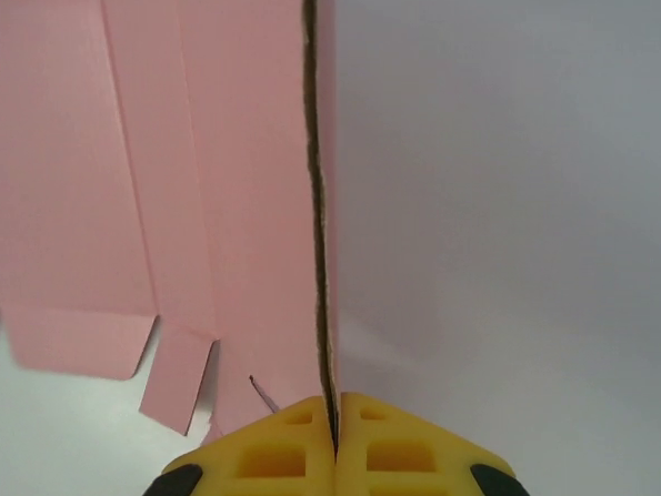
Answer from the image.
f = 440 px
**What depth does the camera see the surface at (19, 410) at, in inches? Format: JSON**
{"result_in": 8.9}

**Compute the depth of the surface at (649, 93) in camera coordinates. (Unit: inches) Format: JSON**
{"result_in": 7.8}

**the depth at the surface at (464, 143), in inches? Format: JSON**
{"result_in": 8.2}

